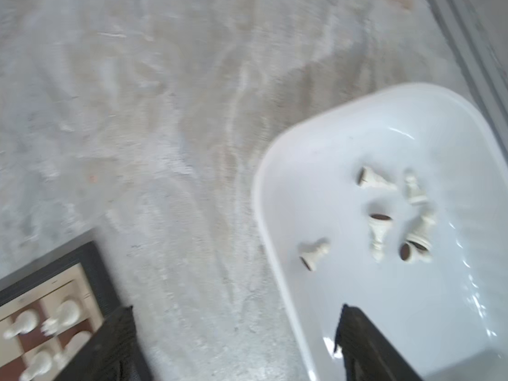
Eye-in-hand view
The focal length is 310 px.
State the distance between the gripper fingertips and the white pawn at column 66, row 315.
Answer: 0.222 meters
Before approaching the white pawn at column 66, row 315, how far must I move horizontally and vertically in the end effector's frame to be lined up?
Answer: 0.136 meters left, 0.139 meters down
